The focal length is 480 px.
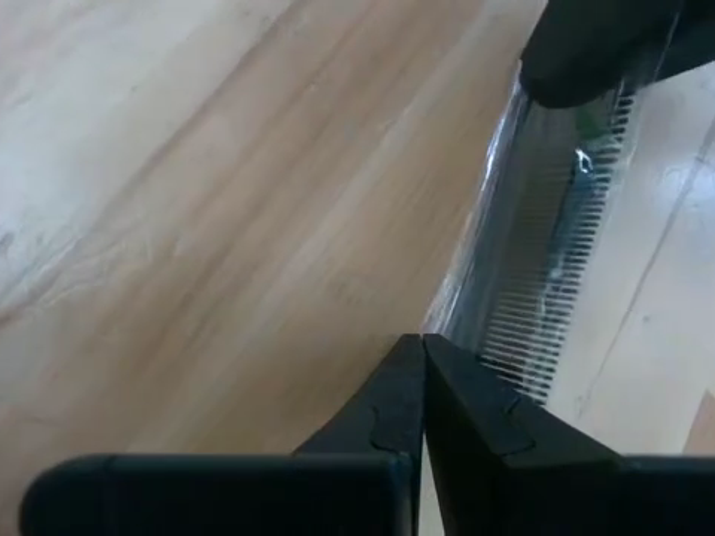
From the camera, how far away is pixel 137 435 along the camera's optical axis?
0.282 feet

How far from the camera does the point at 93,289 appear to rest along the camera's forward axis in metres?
0.085

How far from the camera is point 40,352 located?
8.2 cm

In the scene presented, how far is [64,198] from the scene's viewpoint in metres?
0.084

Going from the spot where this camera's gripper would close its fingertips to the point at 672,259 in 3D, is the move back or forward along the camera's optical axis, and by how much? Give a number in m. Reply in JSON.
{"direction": "forward", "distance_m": 0.031}

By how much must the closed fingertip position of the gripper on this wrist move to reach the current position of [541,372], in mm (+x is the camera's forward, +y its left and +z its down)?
(4, -28, 5)

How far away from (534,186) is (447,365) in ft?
0.180

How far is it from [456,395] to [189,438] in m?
0.049

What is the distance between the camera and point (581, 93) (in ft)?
0.363

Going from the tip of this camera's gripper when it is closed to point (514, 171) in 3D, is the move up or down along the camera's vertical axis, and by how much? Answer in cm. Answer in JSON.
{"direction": "up", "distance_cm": 4.4}

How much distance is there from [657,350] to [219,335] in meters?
0.122

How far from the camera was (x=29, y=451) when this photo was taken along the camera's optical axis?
80 mm

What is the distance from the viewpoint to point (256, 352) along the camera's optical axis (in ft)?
0.309

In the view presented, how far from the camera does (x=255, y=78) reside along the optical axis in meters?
0.097

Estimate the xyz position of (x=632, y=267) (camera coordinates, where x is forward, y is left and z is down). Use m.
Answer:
(0.133, -0.078, 0.000)

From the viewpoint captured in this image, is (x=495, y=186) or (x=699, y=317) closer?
(x=495, y=186)

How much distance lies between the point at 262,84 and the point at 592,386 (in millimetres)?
110

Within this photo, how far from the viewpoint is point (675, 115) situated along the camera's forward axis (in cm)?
14.4

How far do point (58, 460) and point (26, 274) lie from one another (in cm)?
3.1

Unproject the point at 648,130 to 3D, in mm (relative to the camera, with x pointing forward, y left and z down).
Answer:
(139, -87, -41)

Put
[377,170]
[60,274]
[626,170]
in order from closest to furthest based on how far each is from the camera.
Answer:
1. [60,274]
2. [377,170]
3. [626,170]

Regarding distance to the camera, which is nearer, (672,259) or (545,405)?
(545,405)

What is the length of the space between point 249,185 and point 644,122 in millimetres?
118

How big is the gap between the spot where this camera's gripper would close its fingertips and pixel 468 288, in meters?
0.018

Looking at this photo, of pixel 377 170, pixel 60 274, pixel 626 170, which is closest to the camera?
pixel 60 274

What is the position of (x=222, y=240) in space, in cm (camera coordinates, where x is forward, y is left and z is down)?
(9.3, 2.5, -0.5)
